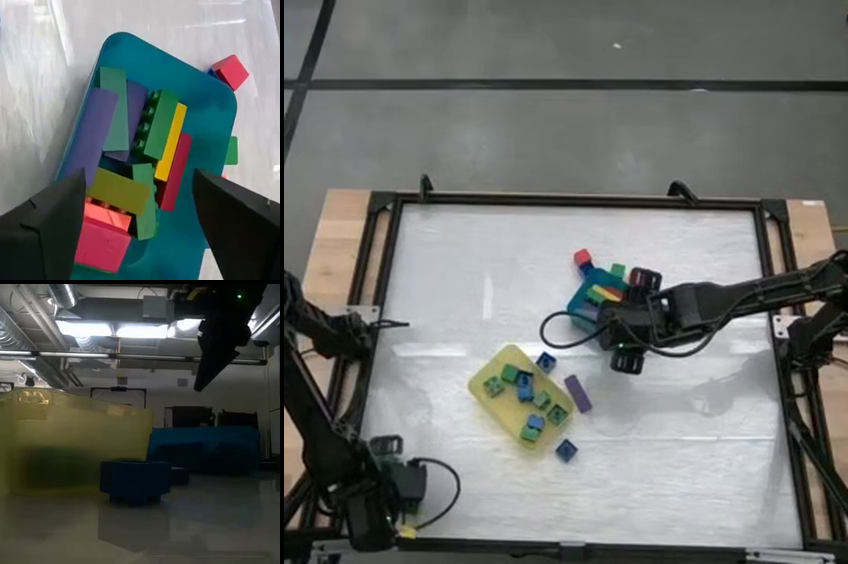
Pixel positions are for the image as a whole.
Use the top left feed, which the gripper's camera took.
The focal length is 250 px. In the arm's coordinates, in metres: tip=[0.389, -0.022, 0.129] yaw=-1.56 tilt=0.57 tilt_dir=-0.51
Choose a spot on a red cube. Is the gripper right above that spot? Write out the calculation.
Red cube: pixel (228, 71)
Where the gripper would land: (92, 179)
Gap right in the picture ≈ 0.147 m
Gap up in the picture ≈ 0.108 m
Picture right, in the arm's axes = (cos(yaw), sin(yaw)) = (cos(-1.56), sin(-1.56)) = (0.011, -1.000)
Picture up, in the arm's axes = (-sin(yaw), cos(yaw)) = (1.000, 0.011)
Move = gap right × picture right + gap up × picture up = 0.147 × (0.011, -1.000) + 0.108 × (1.000, 0.011) = (0.110, -0.146) m
Goal = tip + move = (0.389, -0.022) + (0.110, -0.146) = (0.499, -0.168) m
Length of the move = √(0.110² + (-0.146)²) = 0.183 m
Lined up (within 0.02 m)? 0.183 ≥ 0.02, so no
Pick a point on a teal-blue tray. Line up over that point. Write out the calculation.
Teal-blue tray: pixel (218, 124)
Where the gripper would land: (92, 179)
Gap right in the picture ≈ 0.114 m
Gap up in the picture ≈ 0.048 m
Picture right, in the arm's axes = (cos(yaw), sin(yaw)) = (cos(-1.56), sin(-1.56)) = (0.011, -1.000)
Picture up, in the arm's axes = (-sin(yaw), cos(yaw)) = (1.000, 0.011)
Move = gap right × picture right + gap up × picture up = 0.114 × (0.011, -1.000) + 0.048 × (1.000, 0.011) = (0.049, -0.113) m
Goal = tip + move = (0.389, -0.022) + (0.049, -0.113) = (0.438, -0.135) m
Length of the move = √(0.049² + (-0.113)²) = 0.123 m
Lined up before moving (within 0.02 m)? 0.123 ≥ 0.02, so no
